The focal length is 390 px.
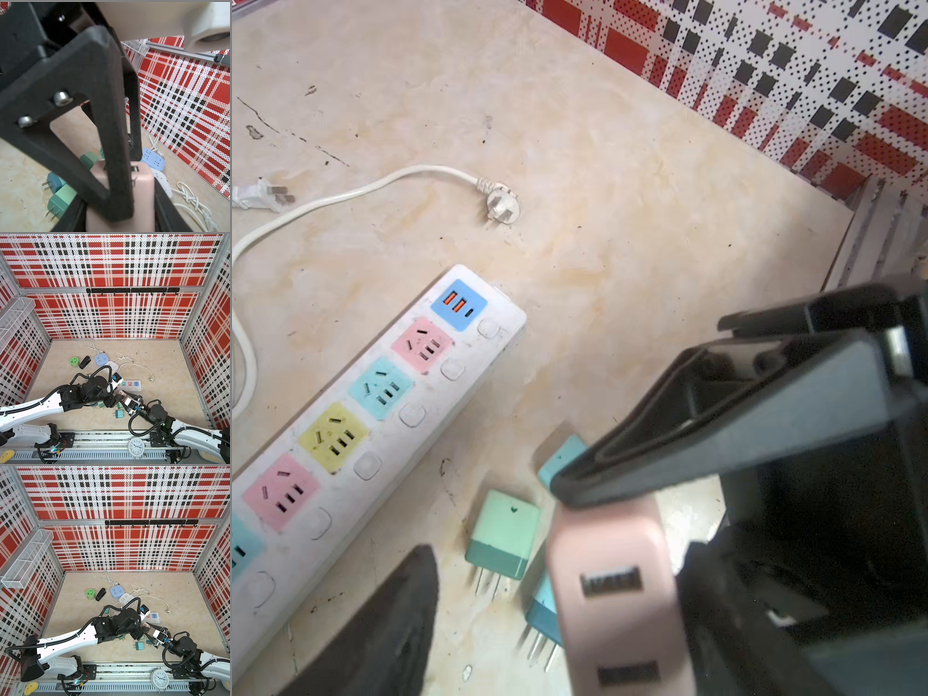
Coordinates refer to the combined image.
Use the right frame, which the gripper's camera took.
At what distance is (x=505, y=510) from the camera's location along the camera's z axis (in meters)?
0.27

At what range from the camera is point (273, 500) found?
0.24 meters

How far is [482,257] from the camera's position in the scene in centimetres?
37.0

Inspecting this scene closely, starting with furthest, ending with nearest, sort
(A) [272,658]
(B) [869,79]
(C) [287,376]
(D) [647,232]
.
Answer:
1. (B) [869,79]
2. (D) [647,232]
3. (C) [287,376]
4. (A) [272,658]

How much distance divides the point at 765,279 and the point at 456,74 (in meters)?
0.42

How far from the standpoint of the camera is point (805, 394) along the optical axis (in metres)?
0.09

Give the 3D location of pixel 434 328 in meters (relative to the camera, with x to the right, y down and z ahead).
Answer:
(-0.116, -0.014, 0.303)

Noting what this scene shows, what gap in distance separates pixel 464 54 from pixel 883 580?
580mm

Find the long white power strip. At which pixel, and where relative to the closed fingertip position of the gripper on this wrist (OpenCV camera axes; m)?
(330,445), offset (-0.164, 0.012, 0.164)

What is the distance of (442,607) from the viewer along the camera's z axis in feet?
0.86

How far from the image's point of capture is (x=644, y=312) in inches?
14.98

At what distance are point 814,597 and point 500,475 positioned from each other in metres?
0.23

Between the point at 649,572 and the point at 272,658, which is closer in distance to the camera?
the point at 649,572

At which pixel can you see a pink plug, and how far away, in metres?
(615, 590), 0.081 metres

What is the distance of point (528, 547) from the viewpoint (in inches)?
10.38

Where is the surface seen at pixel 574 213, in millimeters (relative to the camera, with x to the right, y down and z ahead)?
(-6, -133, 410)

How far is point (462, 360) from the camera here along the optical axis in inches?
11.75

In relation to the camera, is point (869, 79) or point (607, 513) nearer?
point (607, 513)
